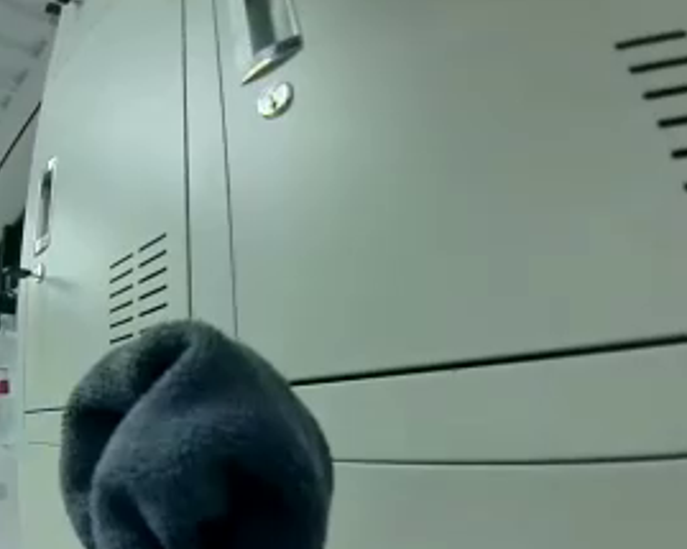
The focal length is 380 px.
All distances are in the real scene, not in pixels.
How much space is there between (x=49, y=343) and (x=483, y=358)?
0.33 meters

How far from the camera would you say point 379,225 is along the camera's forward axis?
0.16 metres

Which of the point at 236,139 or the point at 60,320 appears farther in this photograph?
the point at 60,320

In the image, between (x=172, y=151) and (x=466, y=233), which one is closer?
(x=466, y=233)

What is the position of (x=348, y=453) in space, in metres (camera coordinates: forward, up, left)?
(0.137, -0.066, -0.005)

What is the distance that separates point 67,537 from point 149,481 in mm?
281

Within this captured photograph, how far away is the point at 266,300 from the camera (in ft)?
0.57

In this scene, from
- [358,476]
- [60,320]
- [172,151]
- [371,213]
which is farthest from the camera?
[60,320]

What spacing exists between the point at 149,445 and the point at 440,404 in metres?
0.10

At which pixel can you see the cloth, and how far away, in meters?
(197, 517), 0.055 meters

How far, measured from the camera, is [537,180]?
136 millimetres

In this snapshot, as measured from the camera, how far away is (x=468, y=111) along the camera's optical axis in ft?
0.50

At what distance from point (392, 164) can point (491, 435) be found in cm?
10.4

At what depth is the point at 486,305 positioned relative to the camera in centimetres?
13.3

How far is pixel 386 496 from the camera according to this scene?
0.13 m

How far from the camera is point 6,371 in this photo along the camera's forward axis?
1001mm

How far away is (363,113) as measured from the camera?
0.571 feet

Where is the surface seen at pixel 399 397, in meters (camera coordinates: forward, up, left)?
(0.136, -0.042, -0.021)
